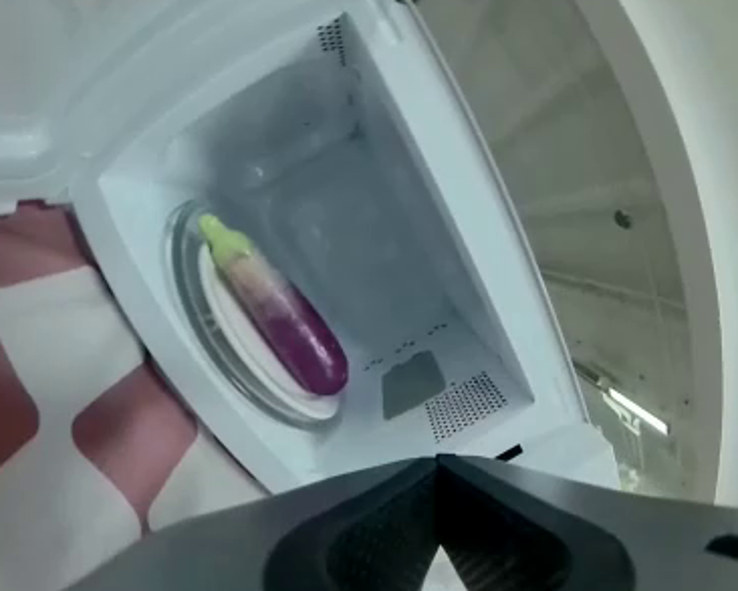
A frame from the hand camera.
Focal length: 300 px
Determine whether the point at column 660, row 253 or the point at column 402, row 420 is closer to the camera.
point at column 402, row 420
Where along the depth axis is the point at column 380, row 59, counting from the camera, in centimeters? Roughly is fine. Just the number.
14
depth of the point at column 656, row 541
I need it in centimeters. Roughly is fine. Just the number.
3
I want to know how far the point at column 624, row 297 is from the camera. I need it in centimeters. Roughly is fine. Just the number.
268
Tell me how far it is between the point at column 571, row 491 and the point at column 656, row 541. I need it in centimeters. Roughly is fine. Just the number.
3
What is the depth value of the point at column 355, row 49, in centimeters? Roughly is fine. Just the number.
16
